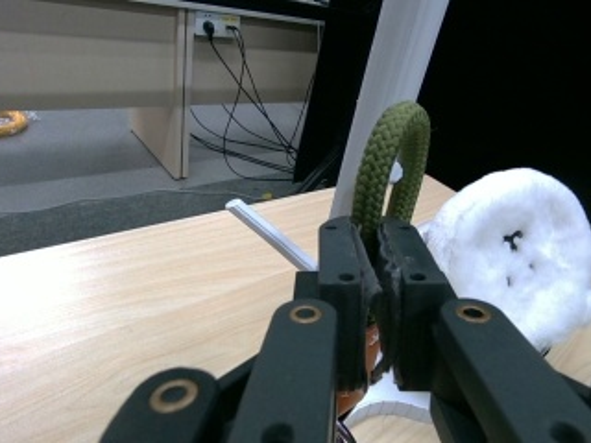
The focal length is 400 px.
the surface at [122, 168] or the side peg at pixel [268, 235] farther away ... surface at [122, 168]
sensor-to-surface at [242, 19] distance (m) ... 1.458
closer to camera (the surface at [41, 19] vs the surface at [505, 185]) ... surface at [505, 185]
the surface at [198, 314] vs the surface at [248, 119] nearer ... surface at [198, 314]
